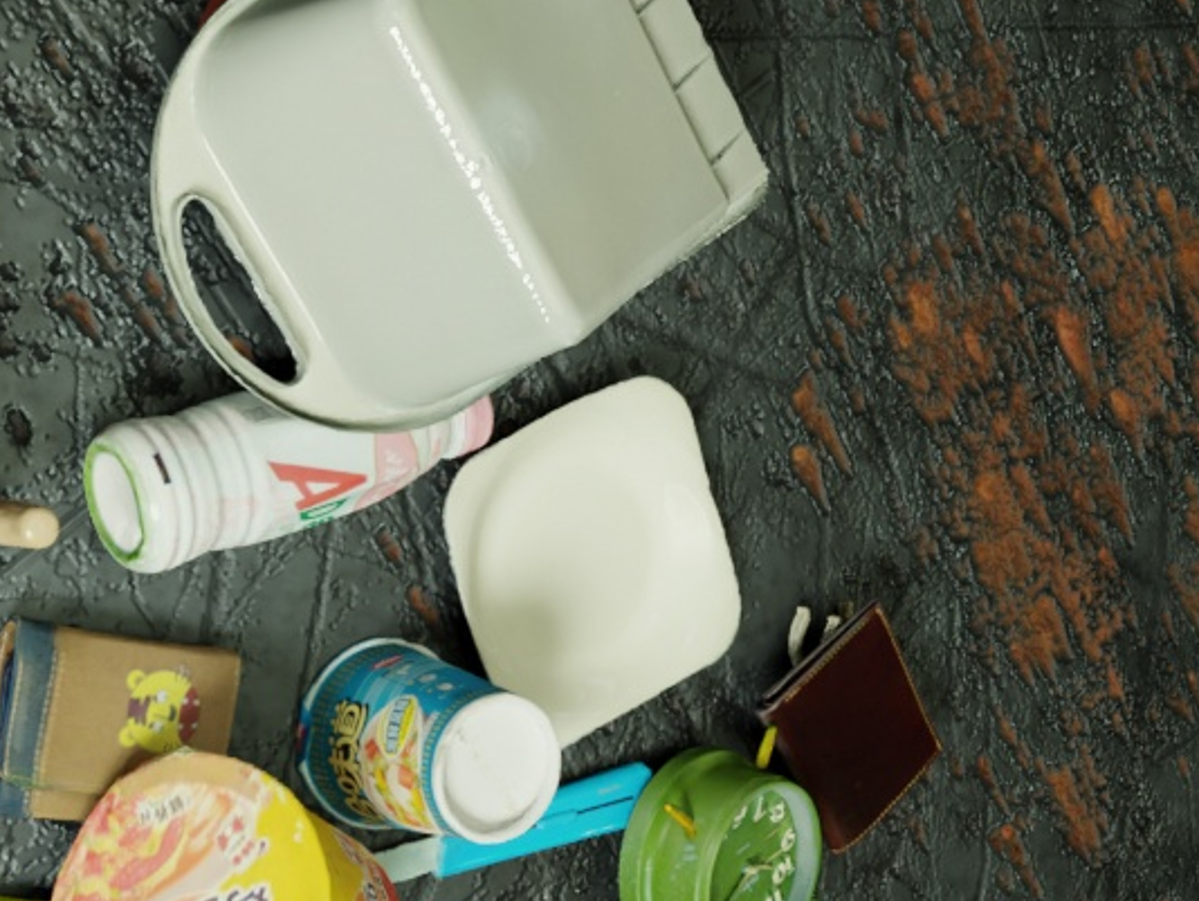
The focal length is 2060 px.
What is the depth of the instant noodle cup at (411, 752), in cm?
98.6
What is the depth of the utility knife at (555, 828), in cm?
107.3
